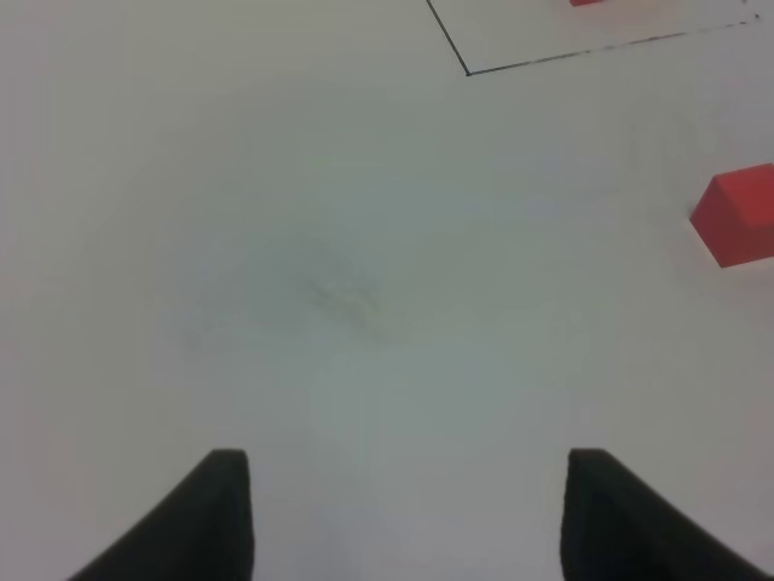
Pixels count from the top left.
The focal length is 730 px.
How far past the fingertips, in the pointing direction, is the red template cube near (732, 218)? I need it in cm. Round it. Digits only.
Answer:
30
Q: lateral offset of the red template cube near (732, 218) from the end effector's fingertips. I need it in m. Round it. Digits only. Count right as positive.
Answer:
0.19
